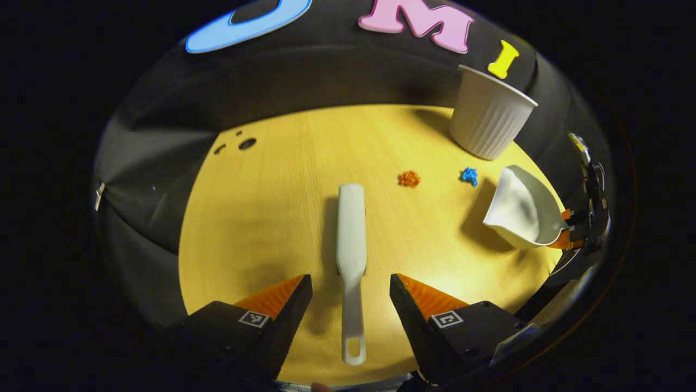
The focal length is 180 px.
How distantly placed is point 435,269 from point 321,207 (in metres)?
0.21

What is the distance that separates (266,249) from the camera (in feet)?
0.76

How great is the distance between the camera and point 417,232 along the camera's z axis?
0.810 feet

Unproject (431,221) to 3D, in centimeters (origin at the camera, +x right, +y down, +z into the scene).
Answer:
(13.6, 4.1, 25.7)

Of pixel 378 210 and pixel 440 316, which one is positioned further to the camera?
pixel 378 210

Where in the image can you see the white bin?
(486, 114)

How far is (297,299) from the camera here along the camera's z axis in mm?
100

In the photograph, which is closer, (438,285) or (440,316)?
(440,316)

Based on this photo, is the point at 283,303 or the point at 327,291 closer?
the point at 283,303

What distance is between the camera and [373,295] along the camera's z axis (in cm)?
19.5

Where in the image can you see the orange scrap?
(409,178)

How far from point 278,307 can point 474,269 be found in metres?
0.28

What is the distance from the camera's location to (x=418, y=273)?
0.685 ft

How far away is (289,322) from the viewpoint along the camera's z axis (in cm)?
7.6

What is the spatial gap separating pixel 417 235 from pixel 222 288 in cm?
32.7

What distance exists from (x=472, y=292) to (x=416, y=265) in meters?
0.12

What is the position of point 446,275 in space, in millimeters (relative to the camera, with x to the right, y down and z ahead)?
(145, 128, 202)

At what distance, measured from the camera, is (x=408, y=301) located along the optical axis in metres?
0.09

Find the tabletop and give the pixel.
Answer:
[261, 218]

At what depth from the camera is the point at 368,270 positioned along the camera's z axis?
21.5 cm

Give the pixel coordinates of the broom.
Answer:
[350, 245]
